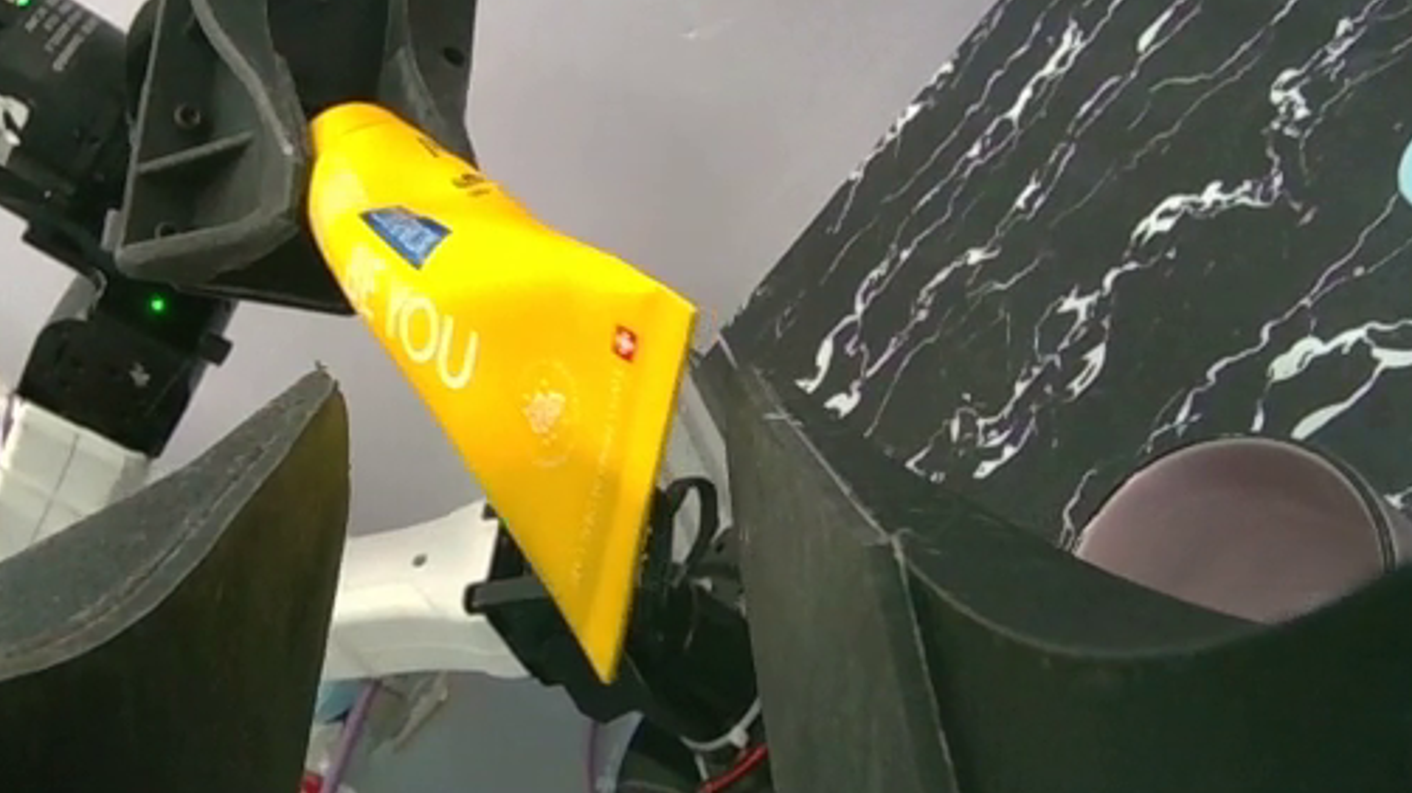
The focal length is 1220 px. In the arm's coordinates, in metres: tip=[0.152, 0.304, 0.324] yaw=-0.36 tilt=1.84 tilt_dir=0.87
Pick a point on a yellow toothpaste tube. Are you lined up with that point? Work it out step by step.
Yellow toothpaste tube: at (533, 336)
Spot straight below the gripper: (520, 401)
Error right in the image ≈ 0.006 m
Error up in the image ≈ 0.003 m
Image right, in the arm's axes = (cos(yaw), sin(yaw)) = (cos(-0.36), sin(-0.36)) = (0.936, -0.352)
Image up, in the arm's axes = (-sin(yaw), cos(yaw)) = (0.352, 0.936)
Move = error right * image right + error up * image up = 0.006 * (0.936, -0.352) + 0.003 * (0.352, 0.936) = (0.007, 0.001) m
New position = tip + move = (0.152, 0.304) + (0.007, 0.001) = (0.159, 0.305) m
Distance to move = sqrt(0.007^2 + 0.001^2) = 0.007 m
Lined up (within 0.02 m)? 0.007 < 0.02, so yes
